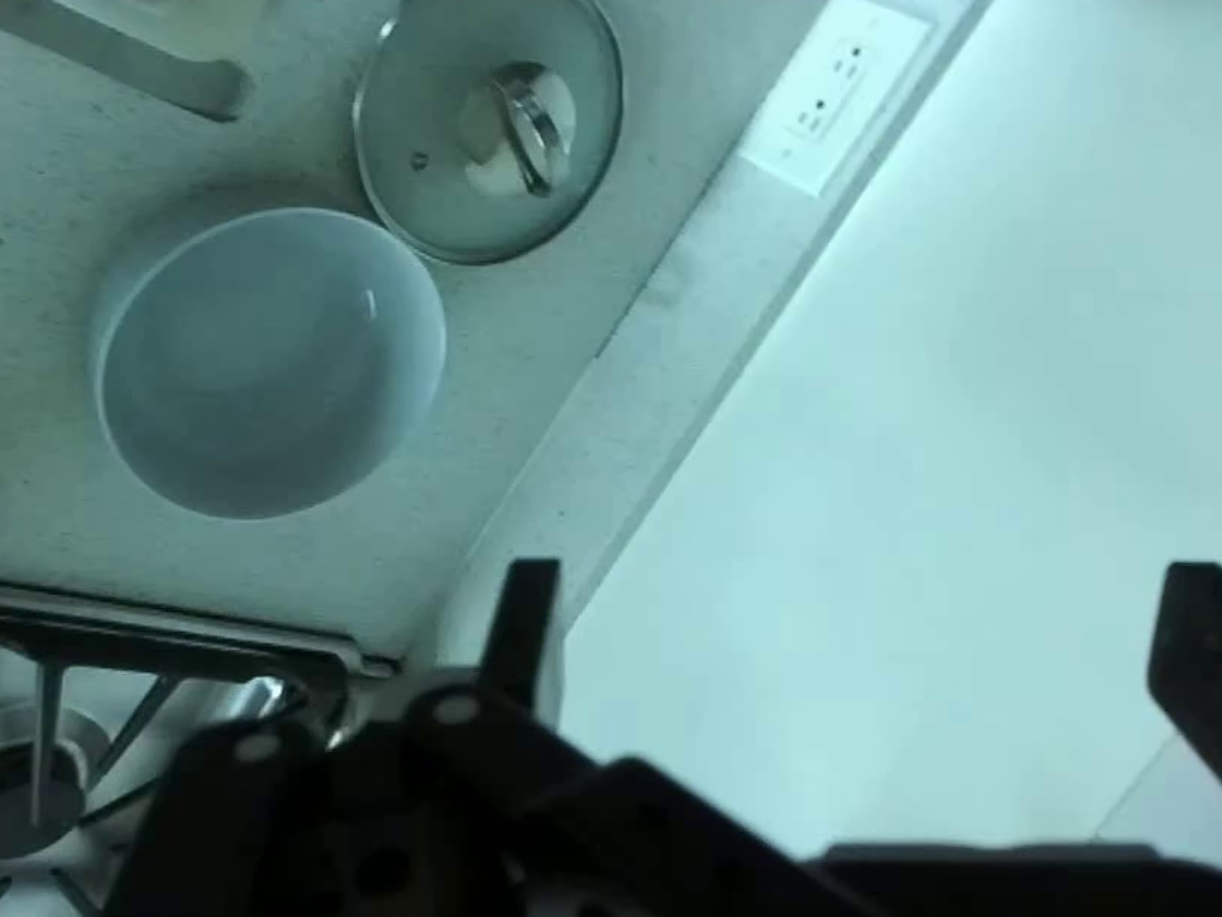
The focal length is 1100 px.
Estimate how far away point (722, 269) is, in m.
0.717
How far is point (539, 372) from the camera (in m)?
0.739
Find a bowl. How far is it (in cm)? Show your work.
Position in the image: (266, 333)
Edge pixels: (93, 323), (433, 398)
Apparent span = sqrt((433 - 93)^2 + (398 - 323)^2) = 348 px
Actual span ≈ 17.7 cm
Distance from the camera = focal length * actual span / apparent span = 1100 * 17.7 / 348 = 55.9 cm
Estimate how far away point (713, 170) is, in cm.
73.4
